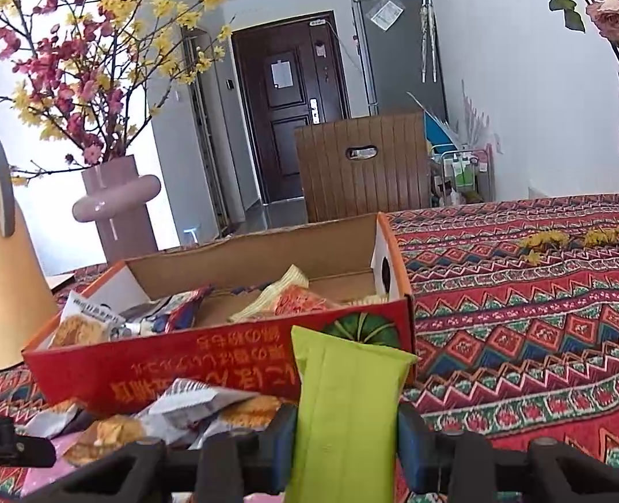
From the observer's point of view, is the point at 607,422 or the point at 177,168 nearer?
the point at 607,422

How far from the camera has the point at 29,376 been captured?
1.321 ft

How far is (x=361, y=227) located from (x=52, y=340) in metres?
0.341

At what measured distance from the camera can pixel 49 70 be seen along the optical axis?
45.3 cm

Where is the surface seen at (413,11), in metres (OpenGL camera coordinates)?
(0.700, 1.766, -2.699)

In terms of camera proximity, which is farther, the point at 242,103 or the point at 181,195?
the point at 242,103

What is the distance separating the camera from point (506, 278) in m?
0.416

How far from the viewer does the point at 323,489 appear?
0.100 metres

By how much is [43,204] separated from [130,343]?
10.844 ft

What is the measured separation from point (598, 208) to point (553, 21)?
0.795 m

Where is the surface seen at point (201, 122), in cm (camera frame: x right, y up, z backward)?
(-97.7, 117.4, -366.3)

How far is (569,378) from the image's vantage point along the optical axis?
9.82 inches

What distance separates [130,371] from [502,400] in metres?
0.268

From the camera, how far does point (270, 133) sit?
4813 millimetres

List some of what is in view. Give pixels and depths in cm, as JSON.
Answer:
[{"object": "red cardboard box", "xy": [208, 358], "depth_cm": 28.5}, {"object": "lime green snack packet", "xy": [346, 415], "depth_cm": 11.6}]

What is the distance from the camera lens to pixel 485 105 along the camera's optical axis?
1919mm

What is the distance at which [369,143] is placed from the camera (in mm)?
1246

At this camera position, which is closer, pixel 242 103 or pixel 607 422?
pixel 607 422
